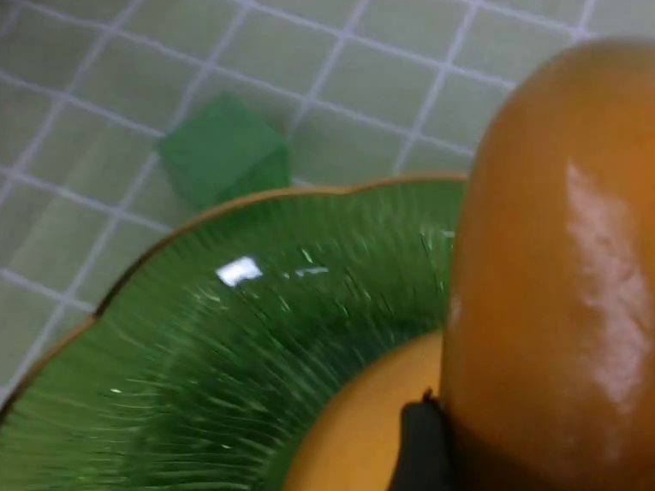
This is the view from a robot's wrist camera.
Tell me the distance from the camera to the point at (247,62).
1) 7.0 inches 2) 3.5 inches 3) 14.0 inches
Answer: 3)
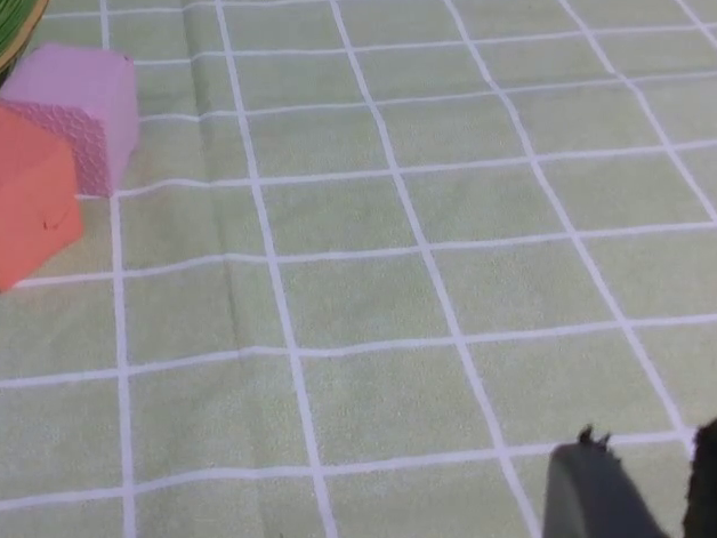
Tell me the distance from the camera to the point at (577,430).
1) 7.4 inches 2) 10.9 inches
Answer: 2)
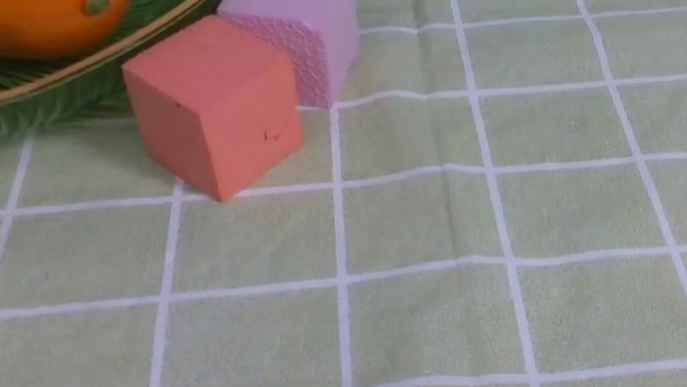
Tell me the distance from the camera to the point at (324,196).
1) 4.9 inches 2) 19.3 inches 3) 7.7 inches 4) 12.2 inches
Answer: 4)
